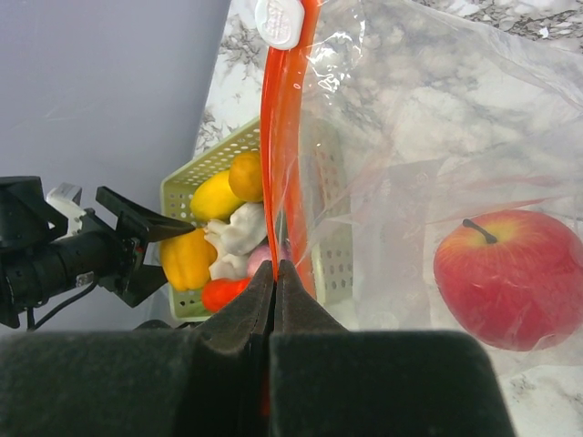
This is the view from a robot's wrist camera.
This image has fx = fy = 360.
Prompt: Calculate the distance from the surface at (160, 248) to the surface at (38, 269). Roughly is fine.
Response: They're about 6 inches apart.

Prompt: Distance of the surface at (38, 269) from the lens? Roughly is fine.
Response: It's about 13 inches away.

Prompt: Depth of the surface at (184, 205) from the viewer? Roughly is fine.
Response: I'd estimate 22 inches.

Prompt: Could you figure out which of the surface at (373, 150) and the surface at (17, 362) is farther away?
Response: Probably the surface at (373, 150).

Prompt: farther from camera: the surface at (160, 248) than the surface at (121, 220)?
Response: Yes.

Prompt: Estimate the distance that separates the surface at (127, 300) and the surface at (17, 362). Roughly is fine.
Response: 18 inches or so.

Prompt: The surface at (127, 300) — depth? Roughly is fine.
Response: 17 inches from the camera.

